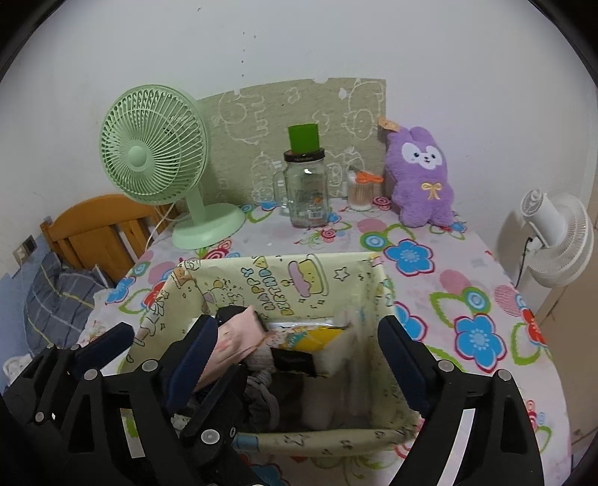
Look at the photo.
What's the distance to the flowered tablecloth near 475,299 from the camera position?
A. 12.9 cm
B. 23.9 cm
B

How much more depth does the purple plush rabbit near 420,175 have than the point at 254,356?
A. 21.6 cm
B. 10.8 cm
A

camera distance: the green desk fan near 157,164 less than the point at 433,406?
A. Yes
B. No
B

